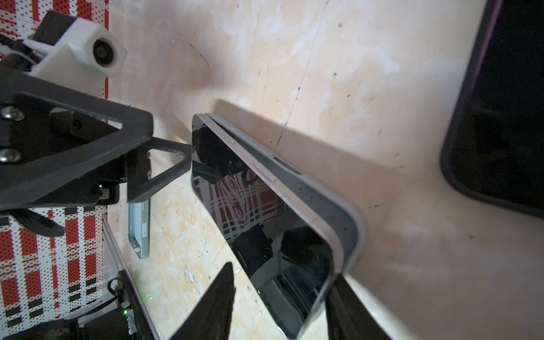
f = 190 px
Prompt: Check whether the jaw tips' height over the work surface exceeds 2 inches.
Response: no

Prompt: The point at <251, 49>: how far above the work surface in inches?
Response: about 0.0 inches

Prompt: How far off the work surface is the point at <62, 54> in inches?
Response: about 3.3 inches

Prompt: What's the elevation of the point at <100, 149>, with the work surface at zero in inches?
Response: about 3.0 inches

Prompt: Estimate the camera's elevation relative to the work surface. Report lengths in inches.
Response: about 3.9 inches

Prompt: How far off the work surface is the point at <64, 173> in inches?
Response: about 3.6 inches

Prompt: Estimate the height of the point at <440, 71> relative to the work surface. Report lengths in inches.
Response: about 0.0 inches

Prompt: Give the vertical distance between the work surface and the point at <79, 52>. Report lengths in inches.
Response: about 3.0 inches

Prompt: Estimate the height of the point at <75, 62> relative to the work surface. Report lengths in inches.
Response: about 3.1 inches

